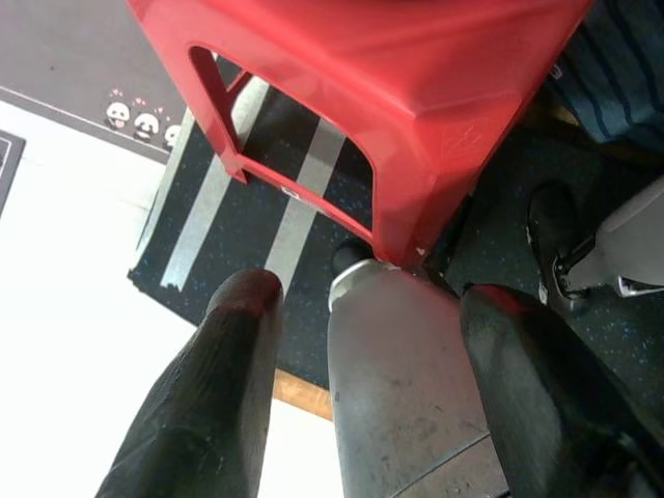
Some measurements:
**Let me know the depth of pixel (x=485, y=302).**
0.088 metres

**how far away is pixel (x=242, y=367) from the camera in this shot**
0.064 metres

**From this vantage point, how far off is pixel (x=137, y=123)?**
0.654 metres

